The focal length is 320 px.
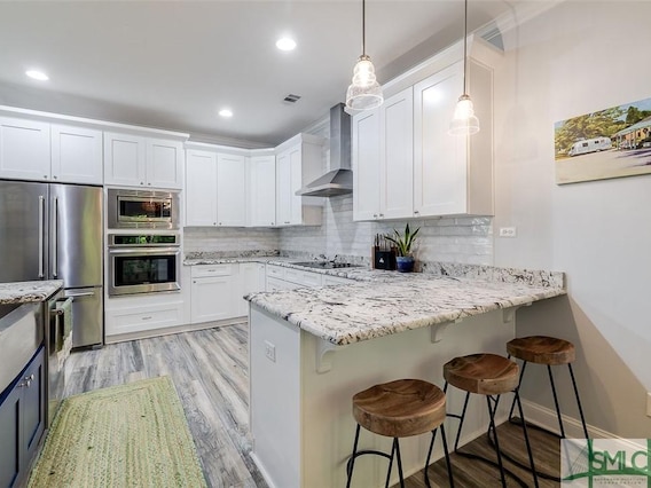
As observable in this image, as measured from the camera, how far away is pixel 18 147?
10.7 feet

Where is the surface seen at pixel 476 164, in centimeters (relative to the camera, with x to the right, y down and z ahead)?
(107, -57, 235)

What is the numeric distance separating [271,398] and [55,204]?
3343 millimetres

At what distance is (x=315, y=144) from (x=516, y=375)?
143 inches

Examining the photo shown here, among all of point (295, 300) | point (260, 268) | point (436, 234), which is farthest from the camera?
point (260, 268)

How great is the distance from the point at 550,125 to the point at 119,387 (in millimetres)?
3824

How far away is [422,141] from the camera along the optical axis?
2597mm

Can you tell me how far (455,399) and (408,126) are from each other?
2.04m

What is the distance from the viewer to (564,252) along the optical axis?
2143 millimetres

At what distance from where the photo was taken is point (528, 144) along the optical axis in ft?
7.60

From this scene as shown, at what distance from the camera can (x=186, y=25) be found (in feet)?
7.77

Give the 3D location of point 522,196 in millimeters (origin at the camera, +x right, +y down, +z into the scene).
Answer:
(1386, -338, 2354)

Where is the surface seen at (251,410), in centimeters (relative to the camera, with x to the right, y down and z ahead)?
(-43, 96, 184)

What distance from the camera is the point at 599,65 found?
1993mm

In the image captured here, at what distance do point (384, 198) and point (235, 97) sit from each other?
82.6 inches

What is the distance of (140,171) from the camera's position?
3908mm

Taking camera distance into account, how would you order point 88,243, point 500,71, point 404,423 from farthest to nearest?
point 88,243, point 500,71, point 404,423

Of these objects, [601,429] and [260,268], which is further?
[260,268]

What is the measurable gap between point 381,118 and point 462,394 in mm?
2286

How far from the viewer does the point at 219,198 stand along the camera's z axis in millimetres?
4730

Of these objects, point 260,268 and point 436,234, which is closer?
point 436,234

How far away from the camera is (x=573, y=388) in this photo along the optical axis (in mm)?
2140

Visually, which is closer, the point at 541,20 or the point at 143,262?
the point at 541,20
